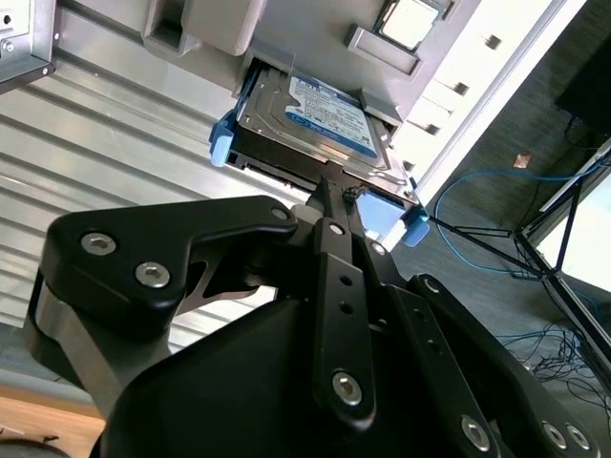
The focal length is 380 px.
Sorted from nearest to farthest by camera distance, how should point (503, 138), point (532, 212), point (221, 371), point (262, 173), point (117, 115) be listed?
point (221, 371)
point (262, 173)
point (117, 115)
point (503, 138)
point (532, 212)

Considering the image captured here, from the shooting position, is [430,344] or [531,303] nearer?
[430,344]

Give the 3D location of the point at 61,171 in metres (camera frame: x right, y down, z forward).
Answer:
(-0.234, -0.054, 0.361)

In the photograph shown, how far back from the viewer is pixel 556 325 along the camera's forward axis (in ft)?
5.501

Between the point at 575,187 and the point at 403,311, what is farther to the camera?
the point at 575,187

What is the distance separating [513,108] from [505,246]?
1.707ft

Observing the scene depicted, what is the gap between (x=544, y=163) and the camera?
122.7 centimetres

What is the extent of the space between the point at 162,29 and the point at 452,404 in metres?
0.287

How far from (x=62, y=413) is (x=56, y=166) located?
721 mm

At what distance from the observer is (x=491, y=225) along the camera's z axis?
54.10 inches

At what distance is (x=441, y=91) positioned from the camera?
314 mm

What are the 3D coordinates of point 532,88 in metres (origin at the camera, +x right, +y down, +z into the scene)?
(0.663, -0.404, 1.089)

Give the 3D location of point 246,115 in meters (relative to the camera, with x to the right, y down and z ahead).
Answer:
(-0.028, -0.053, 0.182)

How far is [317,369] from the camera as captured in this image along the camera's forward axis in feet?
0.213

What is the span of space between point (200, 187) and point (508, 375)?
0.327m

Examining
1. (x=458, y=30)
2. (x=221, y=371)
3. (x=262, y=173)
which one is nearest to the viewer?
(x=221, y=371)

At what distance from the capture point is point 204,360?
0.214 feet

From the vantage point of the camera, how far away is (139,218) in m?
0.085

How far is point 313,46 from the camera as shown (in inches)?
11.37

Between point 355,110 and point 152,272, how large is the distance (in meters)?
0.235

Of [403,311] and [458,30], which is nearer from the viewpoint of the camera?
[403,311]

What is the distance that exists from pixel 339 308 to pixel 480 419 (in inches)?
1.31

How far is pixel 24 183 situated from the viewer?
36.9cm
